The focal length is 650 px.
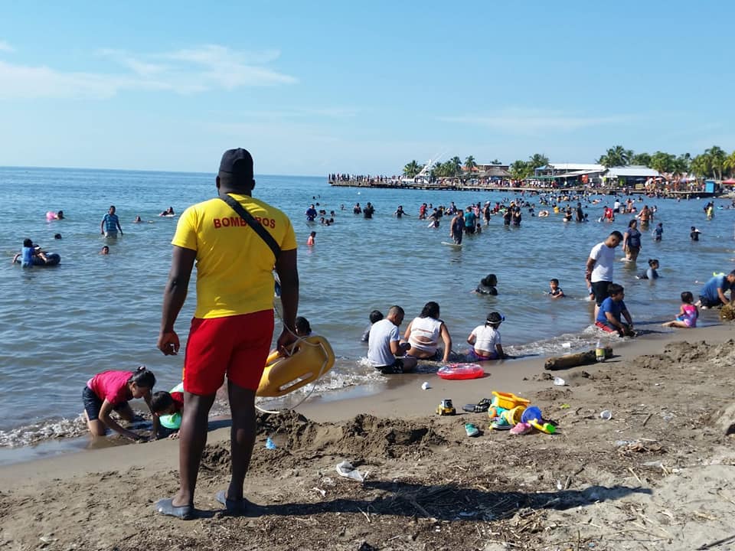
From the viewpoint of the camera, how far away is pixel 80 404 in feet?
22.9

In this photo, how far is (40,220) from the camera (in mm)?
32938

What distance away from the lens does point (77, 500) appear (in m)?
3.96

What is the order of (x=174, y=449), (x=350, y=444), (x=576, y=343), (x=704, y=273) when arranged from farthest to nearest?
(x=704, y=273)
(x=576, y=343)
(x=174, y=449)
(x=350, y=444)

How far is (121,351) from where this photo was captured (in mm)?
9047

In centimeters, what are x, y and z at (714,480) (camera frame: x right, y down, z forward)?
(203, 120, 382)

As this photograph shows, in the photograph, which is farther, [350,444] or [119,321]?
[119,321]

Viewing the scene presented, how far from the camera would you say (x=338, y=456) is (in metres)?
4.49

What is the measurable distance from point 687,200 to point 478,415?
249 feet

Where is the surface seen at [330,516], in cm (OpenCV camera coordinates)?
(-20, 129, 349)

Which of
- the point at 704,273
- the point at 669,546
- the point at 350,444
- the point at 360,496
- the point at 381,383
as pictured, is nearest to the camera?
the point at 669,546

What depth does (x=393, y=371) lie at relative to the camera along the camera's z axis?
8.39 meters

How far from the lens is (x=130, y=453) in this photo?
5.54 m

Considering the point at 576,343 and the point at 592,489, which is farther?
the point at 576,343

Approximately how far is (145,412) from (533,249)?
20.5 m

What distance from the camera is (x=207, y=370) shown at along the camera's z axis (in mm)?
3293

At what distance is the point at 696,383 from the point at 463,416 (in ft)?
8.22

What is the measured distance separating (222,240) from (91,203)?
5401cm

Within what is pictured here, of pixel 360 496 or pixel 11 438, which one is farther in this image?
pixel 11 438

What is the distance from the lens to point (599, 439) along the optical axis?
4.73 m

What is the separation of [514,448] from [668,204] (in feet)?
212

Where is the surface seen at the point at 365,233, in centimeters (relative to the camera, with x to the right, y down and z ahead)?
(-9, -195, 3048)

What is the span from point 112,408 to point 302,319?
199 centimetres
